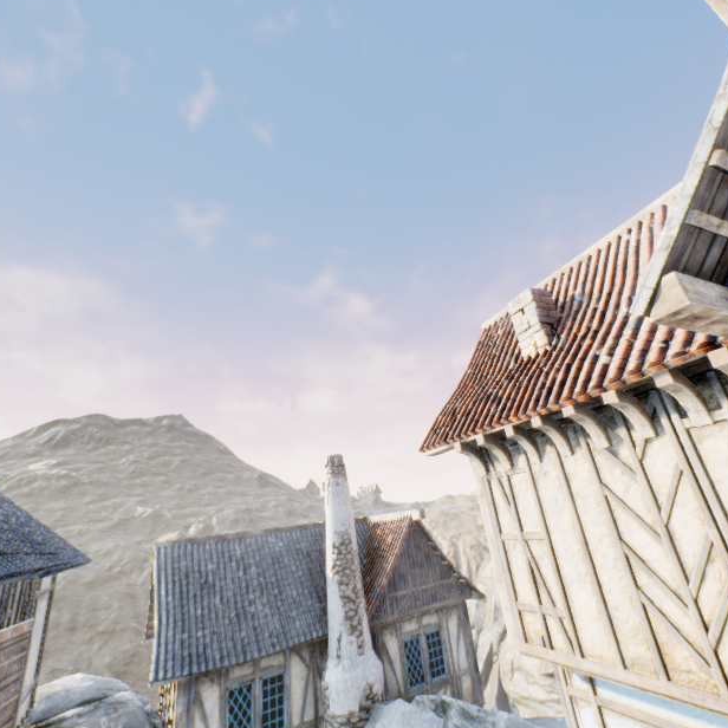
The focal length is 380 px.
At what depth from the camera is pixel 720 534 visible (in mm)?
3490

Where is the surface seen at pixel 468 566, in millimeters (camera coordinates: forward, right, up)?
(45029, 12453, -24005)

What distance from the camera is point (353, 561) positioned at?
1157cm

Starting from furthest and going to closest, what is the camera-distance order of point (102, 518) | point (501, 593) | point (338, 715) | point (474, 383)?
point (102, 518) > point (338, 715) > point (474, 383) > point (501, 593)

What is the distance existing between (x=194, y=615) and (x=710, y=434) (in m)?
12.2

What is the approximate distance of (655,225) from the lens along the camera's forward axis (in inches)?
224

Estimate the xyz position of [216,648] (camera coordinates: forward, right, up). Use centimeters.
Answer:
(993, -380, -737)

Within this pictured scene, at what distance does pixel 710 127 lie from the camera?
226cm

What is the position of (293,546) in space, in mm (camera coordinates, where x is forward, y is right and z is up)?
(13469, -2467, -6450)

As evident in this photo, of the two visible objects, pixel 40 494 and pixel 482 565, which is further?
pixel 40 494

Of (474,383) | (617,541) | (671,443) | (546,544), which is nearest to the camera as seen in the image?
(671,443)

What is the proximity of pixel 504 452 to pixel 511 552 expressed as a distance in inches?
58.4

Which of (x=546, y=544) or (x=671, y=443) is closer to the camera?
(x=671, y=443)

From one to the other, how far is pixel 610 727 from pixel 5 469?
323 feet

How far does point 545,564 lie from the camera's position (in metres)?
5.14

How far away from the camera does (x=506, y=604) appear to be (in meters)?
5.74

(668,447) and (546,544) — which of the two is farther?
(546,544)

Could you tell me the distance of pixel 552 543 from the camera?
5059 millimetres

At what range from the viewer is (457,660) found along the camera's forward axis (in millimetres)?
12555

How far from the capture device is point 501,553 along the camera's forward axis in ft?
19.0

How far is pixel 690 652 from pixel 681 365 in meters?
2.75

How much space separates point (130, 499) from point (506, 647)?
214 ft

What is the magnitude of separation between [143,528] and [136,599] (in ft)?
69.6
